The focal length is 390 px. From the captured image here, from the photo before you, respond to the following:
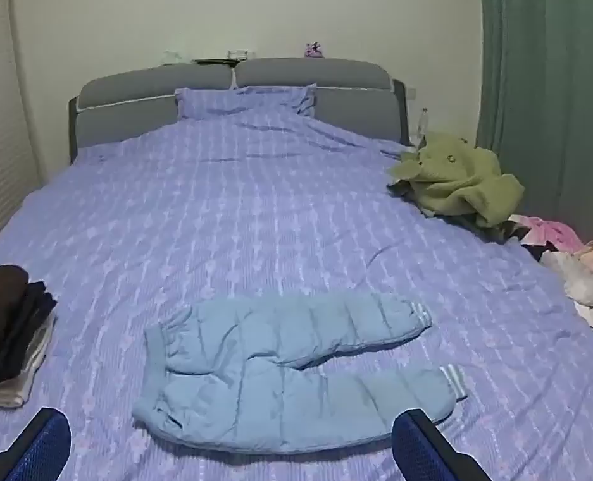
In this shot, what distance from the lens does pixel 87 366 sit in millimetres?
593

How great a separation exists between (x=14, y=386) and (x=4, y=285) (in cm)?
19.1

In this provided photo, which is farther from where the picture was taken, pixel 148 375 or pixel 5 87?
pixel 5 87

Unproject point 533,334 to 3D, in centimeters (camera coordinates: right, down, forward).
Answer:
(53.0, 17.7, 72.3)

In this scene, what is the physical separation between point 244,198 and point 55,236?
0.586m

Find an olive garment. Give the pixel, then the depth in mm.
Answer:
(457, 182), 1142 mm

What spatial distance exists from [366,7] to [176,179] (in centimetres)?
170.0

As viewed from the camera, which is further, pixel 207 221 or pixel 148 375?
pixel 207 221

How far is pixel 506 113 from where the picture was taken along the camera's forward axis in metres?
2.009

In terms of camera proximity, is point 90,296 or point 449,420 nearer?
point 449,420

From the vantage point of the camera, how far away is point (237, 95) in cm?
192.7

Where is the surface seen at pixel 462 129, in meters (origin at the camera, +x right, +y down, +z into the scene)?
(1.185, -0.806, 2.510)

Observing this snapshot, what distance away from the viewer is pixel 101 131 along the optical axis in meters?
1.876

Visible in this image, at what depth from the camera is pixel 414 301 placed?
0.773m

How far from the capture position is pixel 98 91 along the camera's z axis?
1.912 metres

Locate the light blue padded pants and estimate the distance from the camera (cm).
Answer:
[287, 372], 58.6 cm

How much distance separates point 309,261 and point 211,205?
0.405 metres

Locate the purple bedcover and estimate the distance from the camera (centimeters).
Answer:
(236, 201), 116.1 centimeters

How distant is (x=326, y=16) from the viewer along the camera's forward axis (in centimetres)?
209.9

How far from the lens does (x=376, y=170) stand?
155.2cm
